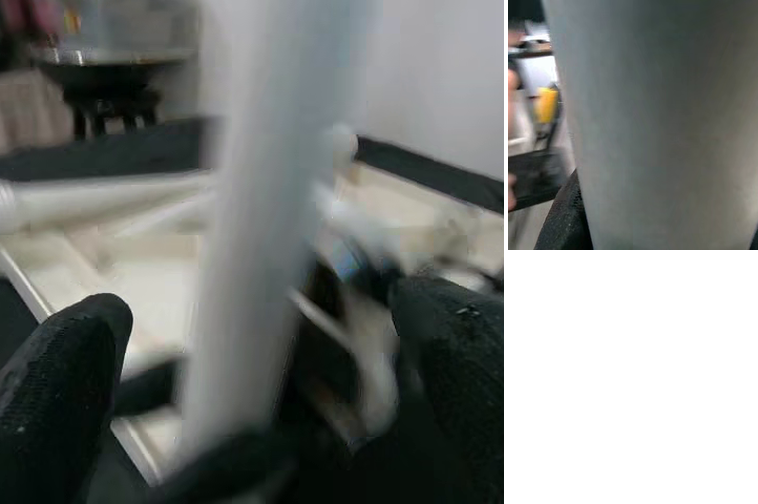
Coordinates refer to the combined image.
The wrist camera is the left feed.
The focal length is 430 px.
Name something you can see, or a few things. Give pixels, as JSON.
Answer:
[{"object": "leg", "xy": [253, 241]}]

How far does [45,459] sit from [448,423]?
0.066 m

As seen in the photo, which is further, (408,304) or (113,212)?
(113,212)

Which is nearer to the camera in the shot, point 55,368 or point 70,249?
point 55,368

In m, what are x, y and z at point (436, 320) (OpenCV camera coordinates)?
(0.035, 0.013, 0.082)

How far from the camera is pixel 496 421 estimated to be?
66mm

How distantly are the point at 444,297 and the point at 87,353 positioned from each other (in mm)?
67

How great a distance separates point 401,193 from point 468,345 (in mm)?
529

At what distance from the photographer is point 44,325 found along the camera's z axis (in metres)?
0.077

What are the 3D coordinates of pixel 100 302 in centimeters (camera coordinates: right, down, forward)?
(-3.2, 1.1, 9.0)

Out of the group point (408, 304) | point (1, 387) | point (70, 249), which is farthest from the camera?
point (70, 249)

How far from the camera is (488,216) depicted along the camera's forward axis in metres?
0.504

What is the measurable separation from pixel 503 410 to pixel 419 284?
3.4 centimetres

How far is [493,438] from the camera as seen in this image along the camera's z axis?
6.7cm

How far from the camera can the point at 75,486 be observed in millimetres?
67

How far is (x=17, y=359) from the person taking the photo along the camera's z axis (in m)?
0.068

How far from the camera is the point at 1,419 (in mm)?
58

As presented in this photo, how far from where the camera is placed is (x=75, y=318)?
3.14 inches
